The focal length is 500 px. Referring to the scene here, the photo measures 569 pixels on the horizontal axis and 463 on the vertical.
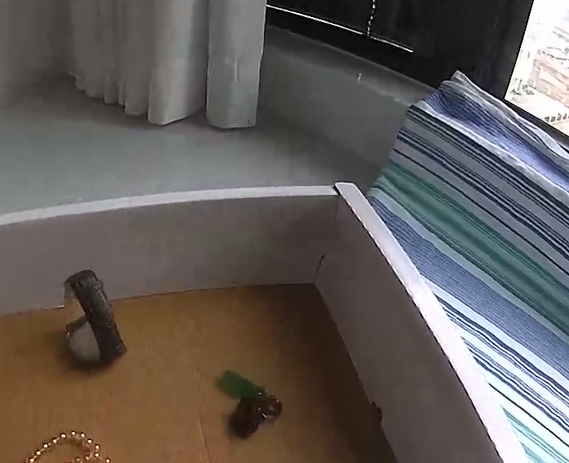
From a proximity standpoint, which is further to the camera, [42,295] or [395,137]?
[395,137]

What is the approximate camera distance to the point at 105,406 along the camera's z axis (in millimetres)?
314

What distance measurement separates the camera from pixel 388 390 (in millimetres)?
332

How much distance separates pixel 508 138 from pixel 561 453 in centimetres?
34.2

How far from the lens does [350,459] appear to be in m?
0.313

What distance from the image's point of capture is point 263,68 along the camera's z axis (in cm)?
68.4

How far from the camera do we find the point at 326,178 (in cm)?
61.8

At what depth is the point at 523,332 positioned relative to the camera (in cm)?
45.6

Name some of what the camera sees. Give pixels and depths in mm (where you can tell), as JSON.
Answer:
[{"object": "white cardboard box", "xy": [80, 239], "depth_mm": 348}, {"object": "green pendant", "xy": [234, 384], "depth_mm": 348}, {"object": "black watch", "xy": [94, 328], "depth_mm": 324}, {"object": "orange bead necklace", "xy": [84, 443]}]

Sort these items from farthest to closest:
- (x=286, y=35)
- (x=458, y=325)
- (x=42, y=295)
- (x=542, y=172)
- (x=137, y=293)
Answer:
(x=286, y=35)
(x=542, y=172)
(x=458, y=325)
(x=137, y=293)
(x=42, y=295)

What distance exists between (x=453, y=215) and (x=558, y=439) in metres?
0.267

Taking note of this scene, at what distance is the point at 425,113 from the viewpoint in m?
0.554

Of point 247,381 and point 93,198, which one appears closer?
point 247,381

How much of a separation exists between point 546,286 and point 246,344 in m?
0.333

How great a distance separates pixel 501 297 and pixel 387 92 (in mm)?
274

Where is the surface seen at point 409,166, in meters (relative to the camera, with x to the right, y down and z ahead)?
(0.145, -0.078, 0.566)

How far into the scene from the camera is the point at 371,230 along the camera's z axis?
0.362 m

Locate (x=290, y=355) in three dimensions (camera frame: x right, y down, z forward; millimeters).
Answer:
(5, 95, 379)
